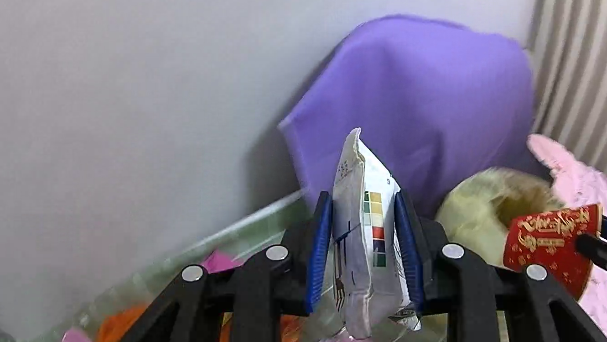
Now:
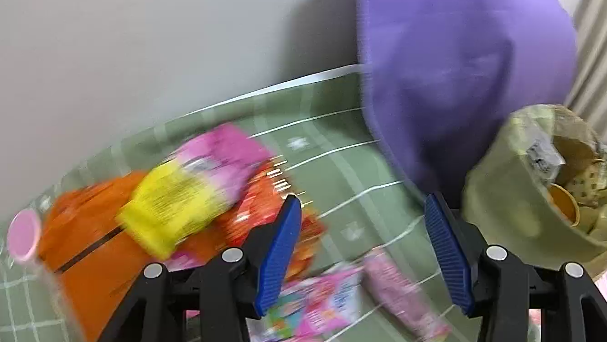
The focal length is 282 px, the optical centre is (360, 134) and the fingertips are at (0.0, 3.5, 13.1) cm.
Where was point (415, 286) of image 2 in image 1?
out of view
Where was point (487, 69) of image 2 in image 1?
[423, 159]
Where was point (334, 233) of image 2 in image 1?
[313, 320]
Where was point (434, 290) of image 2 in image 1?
out of view
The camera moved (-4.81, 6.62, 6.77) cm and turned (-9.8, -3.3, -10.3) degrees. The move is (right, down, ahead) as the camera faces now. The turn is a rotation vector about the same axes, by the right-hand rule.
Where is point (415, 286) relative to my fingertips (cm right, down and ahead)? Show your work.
Same point in image 1: out of view, so can't triangulate
Depth ≈ 22.6 cm
Right of the camera ≈ 5.0 cm
Down from the camera ≈ 13.8 cm
From the fingertips = (right, down, depth) - fingertips = (5.0, 13.8, 22.6) - (0.0, 3.5, 13.1) = (5.0, 10.3, 9.5) cm
Between the fingers? no
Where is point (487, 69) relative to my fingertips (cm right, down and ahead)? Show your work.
Same point in image 1: (423, 159)
Lens distortion: too large to triangulate
Depth ≈ 30.7 cm
Right of the camera ≈ 15.2 cm
Down from the camera ≈ -7.8 cm
From the fingertips = (right, down, depth) - fingertips = (15.2, -7.8, 30.7) - (0.0, 3.5, 13.1) = (15.2, -11.3, 17.6) cm
Between the fingers? no
